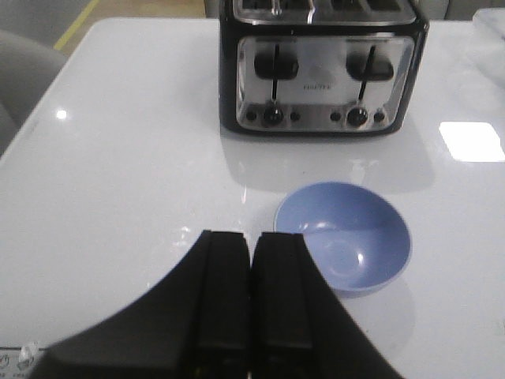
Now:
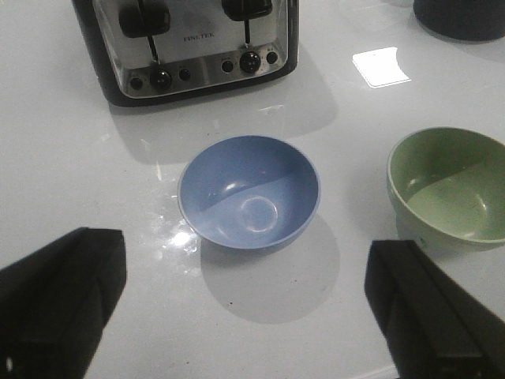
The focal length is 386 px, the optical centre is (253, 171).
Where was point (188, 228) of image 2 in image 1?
hidden
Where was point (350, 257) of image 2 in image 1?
[426, 324]
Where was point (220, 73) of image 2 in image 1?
[326, 121]
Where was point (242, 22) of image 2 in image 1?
[360, 82]
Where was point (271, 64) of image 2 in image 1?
[377, 122]
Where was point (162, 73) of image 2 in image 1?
[276, 111]
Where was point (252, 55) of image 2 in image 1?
[361, 111]
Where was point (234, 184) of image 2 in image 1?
[325, 224]
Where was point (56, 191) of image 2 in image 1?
[165, 193]
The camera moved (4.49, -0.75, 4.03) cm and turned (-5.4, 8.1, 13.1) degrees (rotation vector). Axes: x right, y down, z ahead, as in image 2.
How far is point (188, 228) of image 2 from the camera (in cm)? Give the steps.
Match in image 1: hidden, so can't triangulate
Depth: about 40.7 cm
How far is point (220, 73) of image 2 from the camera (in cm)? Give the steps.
Match in image 1: (326, 121)
Lens distortion: small
Without the rotation = (326, 121) rotated by (5.4, -8.1, -13.1) degrees = (254, 75)
Disparity in x = 254 - 220 = 34 px
Pixels from centre = 254 - 253 = 1 px
Depth = (focal length * move right - pixels from centre * move ahead) / disparity = (386 * 4.49 - 1 * 4.03) / 34 = (1733.14 - 4.03) / 34 = 1729.11 / 34 = 50.9 cm
